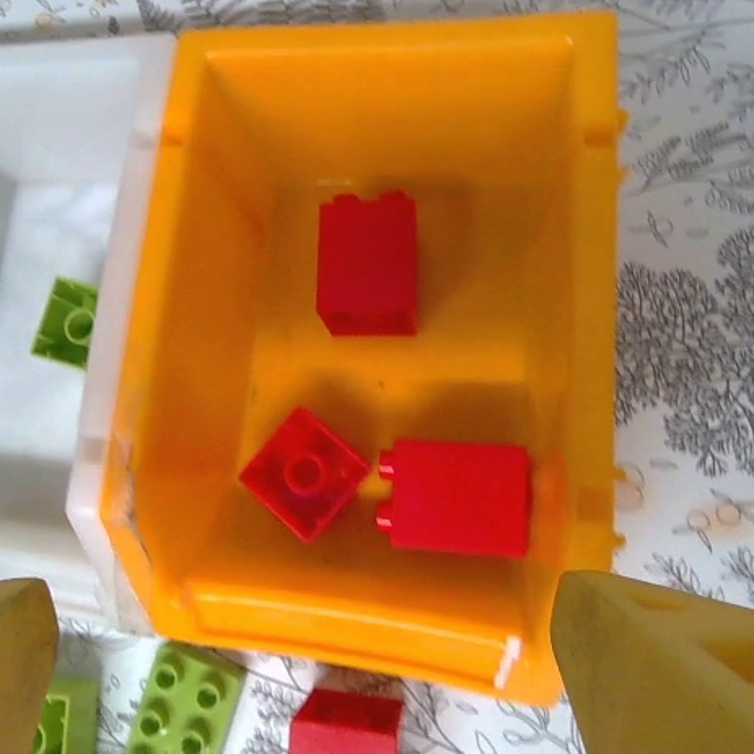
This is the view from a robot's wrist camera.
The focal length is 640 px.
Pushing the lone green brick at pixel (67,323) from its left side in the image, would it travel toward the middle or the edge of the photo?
the middle

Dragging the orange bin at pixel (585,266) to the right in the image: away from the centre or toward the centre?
away from the centre

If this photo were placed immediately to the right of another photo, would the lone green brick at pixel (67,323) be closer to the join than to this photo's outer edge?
yes

